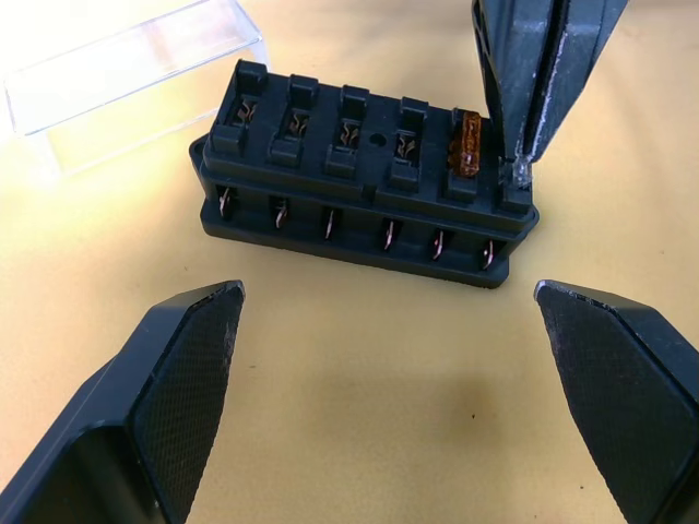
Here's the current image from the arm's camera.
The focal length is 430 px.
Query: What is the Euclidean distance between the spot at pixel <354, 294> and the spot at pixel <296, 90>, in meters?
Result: 0.060 m
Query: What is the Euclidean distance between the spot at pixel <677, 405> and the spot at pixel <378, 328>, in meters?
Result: 0.073 m
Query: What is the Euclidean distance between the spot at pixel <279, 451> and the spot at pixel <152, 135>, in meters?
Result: 0.110 m
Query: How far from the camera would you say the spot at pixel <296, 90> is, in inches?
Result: 4.6 in
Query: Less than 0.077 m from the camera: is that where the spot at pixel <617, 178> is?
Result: nope
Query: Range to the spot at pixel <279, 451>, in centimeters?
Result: 10.5 cm
